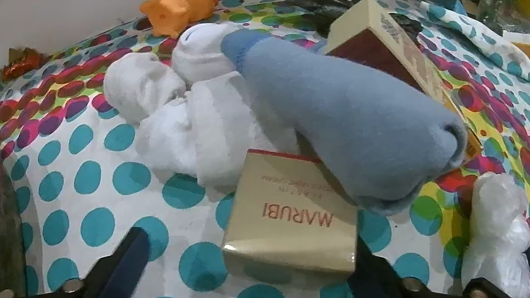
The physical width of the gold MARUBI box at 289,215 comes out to 43 millimeters.
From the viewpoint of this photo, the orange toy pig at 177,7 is 204 millimeters away.
